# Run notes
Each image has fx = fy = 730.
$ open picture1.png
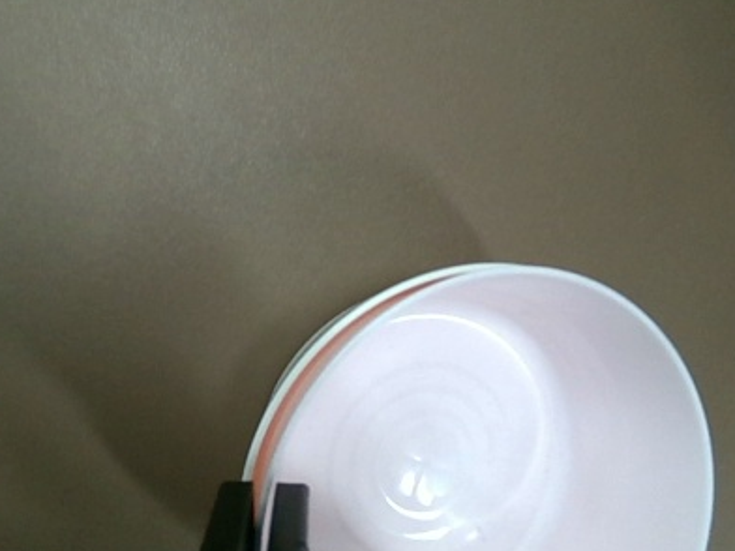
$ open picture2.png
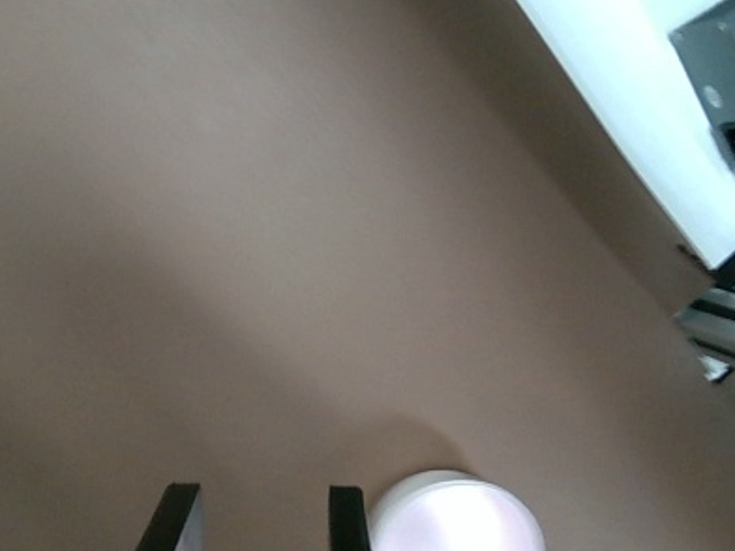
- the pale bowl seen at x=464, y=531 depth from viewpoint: 52.2 centimeters.
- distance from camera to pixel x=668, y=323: 56.8 centimeters.
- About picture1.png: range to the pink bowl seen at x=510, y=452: 21.0 centimeters.
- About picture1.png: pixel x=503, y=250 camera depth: 22.0 centimeters.
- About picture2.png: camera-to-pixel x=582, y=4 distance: 51.6 centimeters.
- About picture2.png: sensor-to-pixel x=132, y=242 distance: 47.1 centimeters.
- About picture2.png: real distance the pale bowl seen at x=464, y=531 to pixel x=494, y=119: 29.0 centimeters.
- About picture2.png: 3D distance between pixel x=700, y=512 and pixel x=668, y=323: 16.1 centimeters.
